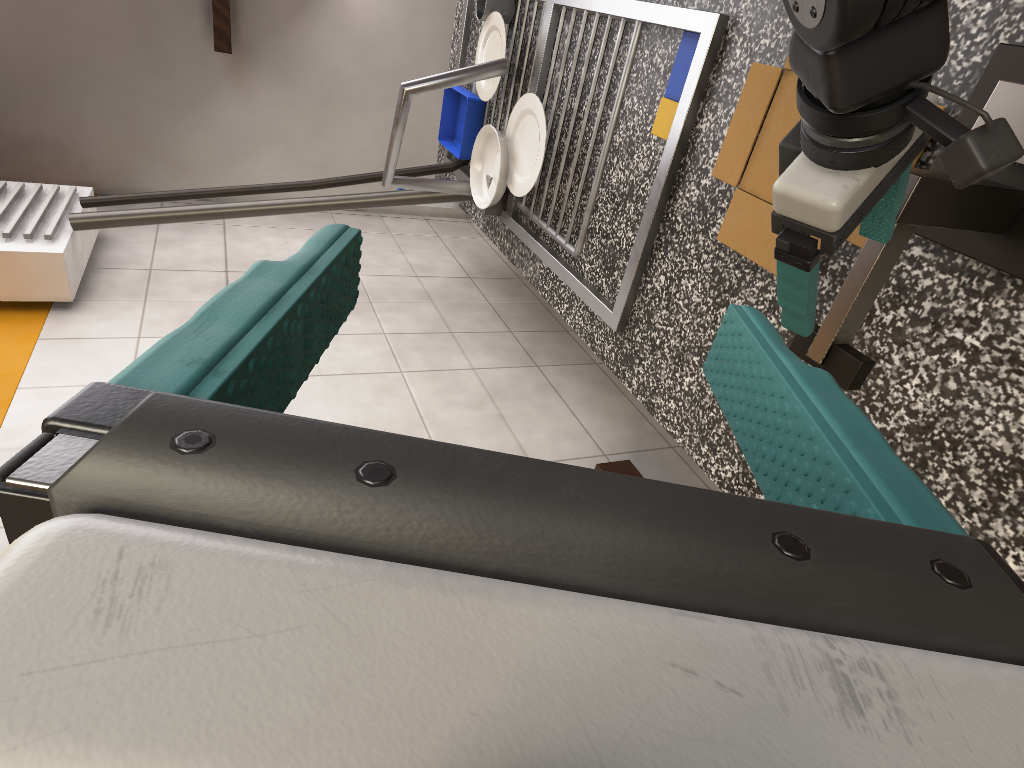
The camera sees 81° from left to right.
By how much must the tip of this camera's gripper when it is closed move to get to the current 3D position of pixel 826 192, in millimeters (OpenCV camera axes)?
(187, -95, 190)

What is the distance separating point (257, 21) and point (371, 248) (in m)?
0.829

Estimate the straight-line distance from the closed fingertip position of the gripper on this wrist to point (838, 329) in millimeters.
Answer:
503

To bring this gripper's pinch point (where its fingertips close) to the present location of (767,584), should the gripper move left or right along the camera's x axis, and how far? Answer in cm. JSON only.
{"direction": "right", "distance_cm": 1.9}

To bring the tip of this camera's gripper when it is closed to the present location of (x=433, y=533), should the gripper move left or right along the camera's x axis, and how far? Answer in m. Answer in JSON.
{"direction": "left", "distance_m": 0.017}

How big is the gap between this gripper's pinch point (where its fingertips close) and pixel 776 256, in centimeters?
31.2

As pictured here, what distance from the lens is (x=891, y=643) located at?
6.5 centimetres

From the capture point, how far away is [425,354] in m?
1.662

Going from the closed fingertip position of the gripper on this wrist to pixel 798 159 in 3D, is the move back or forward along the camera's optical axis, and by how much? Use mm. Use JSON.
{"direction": "forward", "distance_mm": 210}

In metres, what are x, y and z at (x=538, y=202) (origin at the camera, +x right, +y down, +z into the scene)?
(0.065, -0.444, 1.466)

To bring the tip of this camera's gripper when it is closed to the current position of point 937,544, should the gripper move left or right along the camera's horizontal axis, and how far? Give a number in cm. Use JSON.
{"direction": "right", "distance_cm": 4.7}

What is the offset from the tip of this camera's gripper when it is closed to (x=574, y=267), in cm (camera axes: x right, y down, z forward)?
(13.0, -23.3, 114.6)

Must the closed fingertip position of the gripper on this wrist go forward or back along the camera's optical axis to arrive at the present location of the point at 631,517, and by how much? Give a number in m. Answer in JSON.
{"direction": "back", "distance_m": 0.112}

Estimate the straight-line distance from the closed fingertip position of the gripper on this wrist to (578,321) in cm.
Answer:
115.6

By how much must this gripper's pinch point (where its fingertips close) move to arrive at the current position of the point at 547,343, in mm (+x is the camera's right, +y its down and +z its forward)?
(101, -101, 1679)

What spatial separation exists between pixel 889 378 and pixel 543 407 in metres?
0.928

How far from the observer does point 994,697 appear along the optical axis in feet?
0.190

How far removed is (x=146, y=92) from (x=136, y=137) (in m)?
0.158

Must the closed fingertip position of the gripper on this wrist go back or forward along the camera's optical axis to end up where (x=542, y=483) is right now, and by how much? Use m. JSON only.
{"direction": "back", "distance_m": 0.110}

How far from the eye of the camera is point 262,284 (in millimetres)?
129
